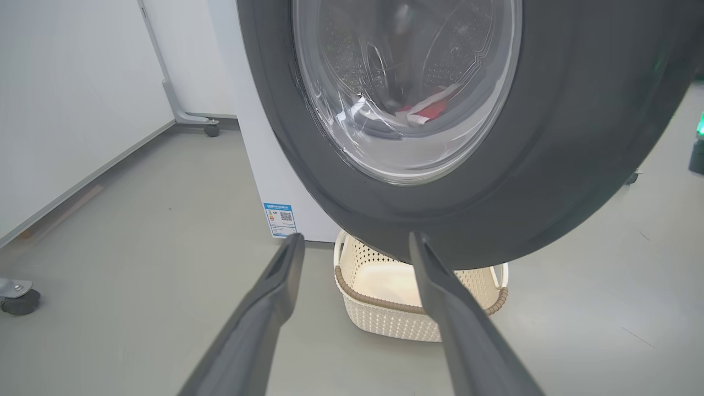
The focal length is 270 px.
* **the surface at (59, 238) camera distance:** 72.4 cm
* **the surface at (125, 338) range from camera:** 51.2 cm
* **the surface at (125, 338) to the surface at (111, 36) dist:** 97.1 cm
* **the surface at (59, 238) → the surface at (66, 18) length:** 63.4 cm
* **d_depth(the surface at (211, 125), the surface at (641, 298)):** 58.5 cm
